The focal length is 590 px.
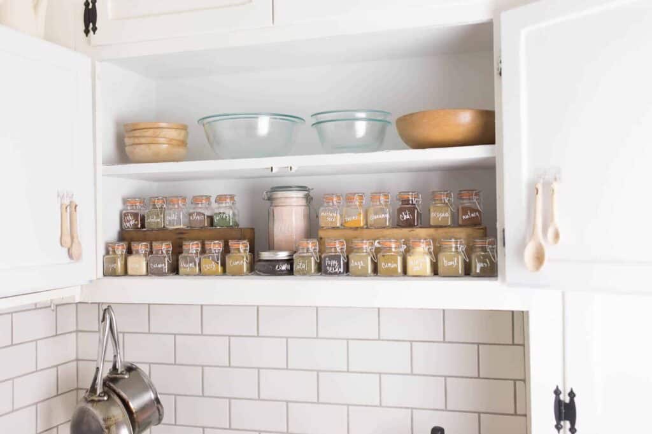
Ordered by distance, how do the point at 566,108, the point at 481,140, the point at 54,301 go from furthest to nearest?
the point at 54,301 > the point at 481,140 > the point at 566,108

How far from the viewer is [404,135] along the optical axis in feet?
4.83

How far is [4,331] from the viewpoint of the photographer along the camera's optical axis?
66.1 inches

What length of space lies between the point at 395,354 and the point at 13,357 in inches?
43.7

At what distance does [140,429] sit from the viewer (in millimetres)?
1613

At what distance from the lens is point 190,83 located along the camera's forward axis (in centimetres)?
187

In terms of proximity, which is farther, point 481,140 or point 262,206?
point 262,206

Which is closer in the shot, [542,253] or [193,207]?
[542,253]

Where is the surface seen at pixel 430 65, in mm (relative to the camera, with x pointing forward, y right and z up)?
(1680, 297, 432)

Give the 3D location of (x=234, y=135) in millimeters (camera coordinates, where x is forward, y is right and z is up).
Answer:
(1577, -245, 218)

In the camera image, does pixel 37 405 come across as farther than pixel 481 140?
Yes

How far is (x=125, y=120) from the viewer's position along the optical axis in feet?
5.69

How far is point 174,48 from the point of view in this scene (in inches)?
60.7

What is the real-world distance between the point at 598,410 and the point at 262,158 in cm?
98

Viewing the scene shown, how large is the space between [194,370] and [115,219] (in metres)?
0.54

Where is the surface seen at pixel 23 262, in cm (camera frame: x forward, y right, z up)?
(135, -70, -10)

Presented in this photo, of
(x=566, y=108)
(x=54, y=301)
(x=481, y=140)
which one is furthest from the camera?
(x=54, y=301)

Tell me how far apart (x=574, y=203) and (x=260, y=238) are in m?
0.93

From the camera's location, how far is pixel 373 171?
5.40ft

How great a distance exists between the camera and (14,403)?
1702mm

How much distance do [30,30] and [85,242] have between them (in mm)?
547

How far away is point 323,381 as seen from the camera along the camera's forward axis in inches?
69.3

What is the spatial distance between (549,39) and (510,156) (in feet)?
0.83
